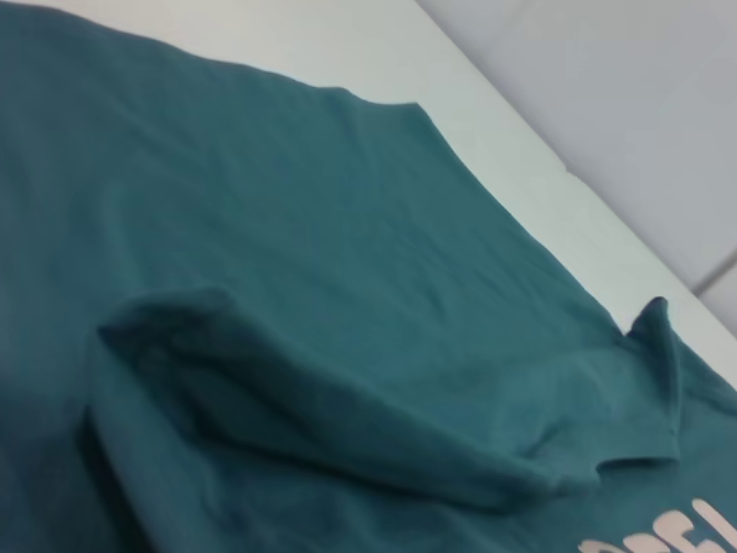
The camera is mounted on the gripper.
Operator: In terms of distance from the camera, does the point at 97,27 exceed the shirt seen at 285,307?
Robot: Yes.
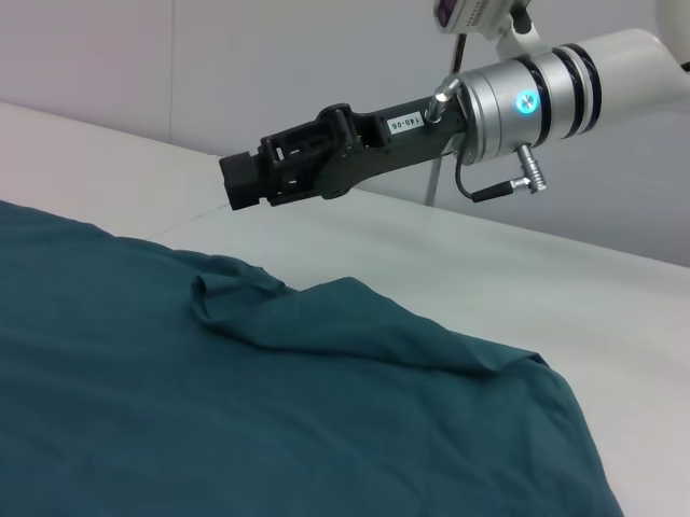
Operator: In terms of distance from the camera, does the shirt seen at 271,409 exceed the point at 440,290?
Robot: No.
